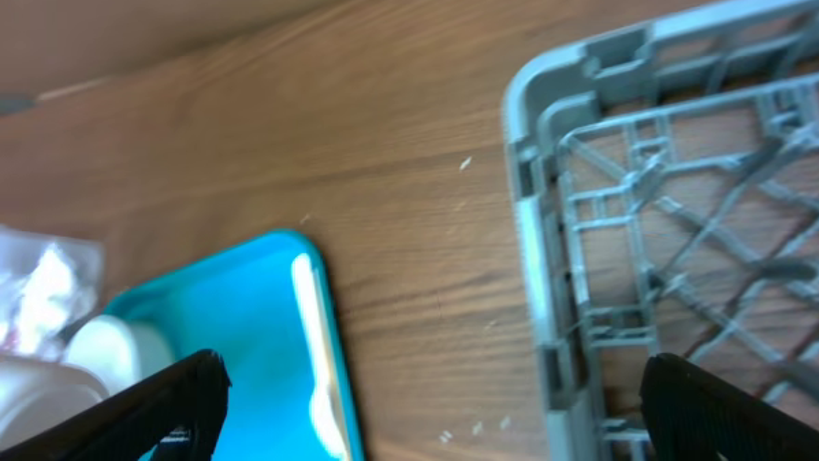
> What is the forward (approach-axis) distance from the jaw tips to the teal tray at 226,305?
26.5 cm
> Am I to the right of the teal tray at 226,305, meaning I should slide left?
Yes
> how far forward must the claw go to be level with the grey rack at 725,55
15.3 cm
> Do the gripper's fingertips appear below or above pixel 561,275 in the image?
Below
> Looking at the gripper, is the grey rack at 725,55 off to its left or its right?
Right
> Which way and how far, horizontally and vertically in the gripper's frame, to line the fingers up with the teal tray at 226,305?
19.5 cm to the left / 17.9 cm down
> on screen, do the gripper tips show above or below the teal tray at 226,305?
Below
